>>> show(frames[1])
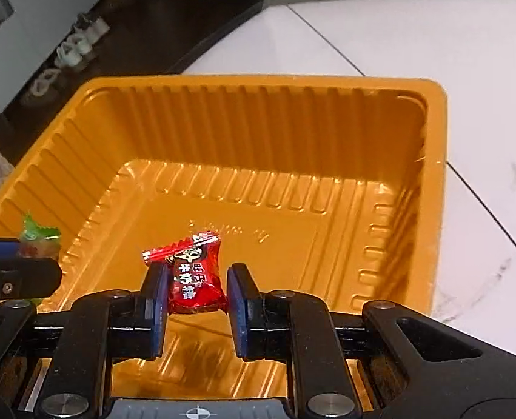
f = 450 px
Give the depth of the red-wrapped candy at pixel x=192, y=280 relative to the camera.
Somewhere near 14 centimeters.

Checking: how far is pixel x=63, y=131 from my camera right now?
Close to 31 centimeters.

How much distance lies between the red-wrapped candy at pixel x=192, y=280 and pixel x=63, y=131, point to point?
Just about 23 centimeters.

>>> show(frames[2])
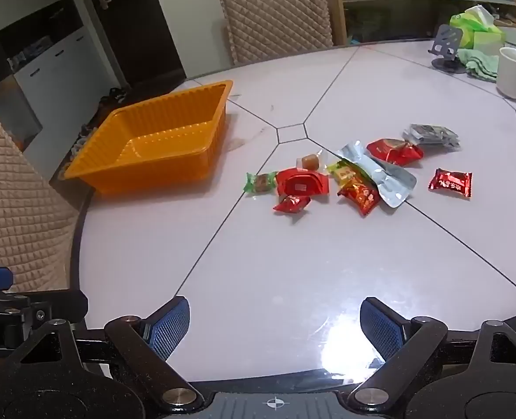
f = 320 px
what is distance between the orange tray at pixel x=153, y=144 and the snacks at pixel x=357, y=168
Around 39 centimeters, point to point.

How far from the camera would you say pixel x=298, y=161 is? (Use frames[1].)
I'd say 31 centimeters.

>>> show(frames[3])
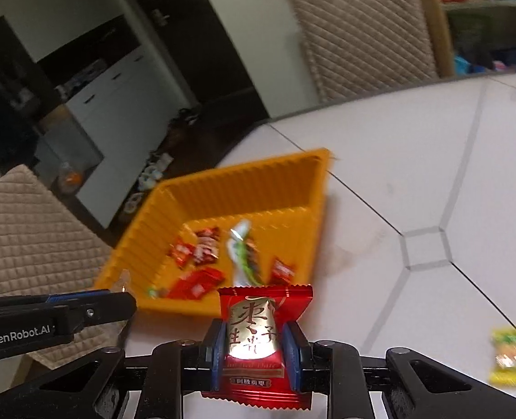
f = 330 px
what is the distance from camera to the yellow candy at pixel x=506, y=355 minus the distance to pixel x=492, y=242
Depth difference is -9 centimeters.

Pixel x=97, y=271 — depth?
Looks like 94 centimeters.

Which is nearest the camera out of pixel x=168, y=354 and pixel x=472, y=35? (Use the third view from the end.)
Looks like pixel x=168, y=354.

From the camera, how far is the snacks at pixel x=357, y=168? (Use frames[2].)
Its depth is about 40 centimeters.

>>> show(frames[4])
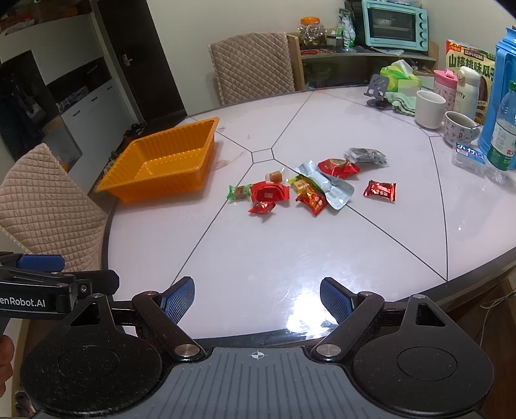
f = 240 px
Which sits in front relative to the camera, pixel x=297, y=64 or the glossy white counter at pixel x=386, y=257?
It looks like the glossy white counter at pixel x=386, y=257 is nearer.

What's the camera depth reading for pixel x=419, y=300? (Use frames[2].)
It's about 28 centimeters away.

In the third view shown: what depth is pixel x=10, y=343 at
About 12 centimeters from the camera.

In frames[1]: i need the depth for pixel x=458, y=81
34 centimeters, roughly.

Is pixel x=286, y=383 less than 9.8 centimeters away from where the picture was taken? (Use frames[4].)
Yes.

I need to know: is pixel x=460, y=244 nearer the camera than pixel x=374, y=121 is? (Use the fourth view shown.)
Yes.

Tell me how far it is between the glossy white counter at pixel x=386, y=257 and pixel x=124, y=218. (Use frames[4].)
Best guess: 51 centimeters.

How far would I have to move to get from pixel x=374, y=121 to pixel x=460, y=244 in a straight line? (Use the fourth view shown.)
40 centimeters or so.

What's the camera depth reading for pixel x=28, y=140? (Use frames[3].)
Looks like 175 centimeters.

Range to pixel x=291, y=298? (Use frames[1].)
10 centimeters, roughly.

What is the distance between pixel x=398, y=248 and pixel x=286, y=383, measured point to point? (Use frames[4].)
My estimate is 33 centimeters.

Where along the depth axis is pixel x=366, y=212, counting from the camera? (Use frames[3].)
Estimated at 38 centimeters.

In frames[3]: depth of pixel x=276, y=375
Its depth is about 12 centimeters.

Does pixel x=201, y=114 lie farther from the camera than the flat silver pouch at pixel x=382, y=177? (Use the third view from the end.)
Yes.

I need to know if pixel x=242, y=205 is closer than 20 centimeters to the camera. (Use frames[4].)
No.

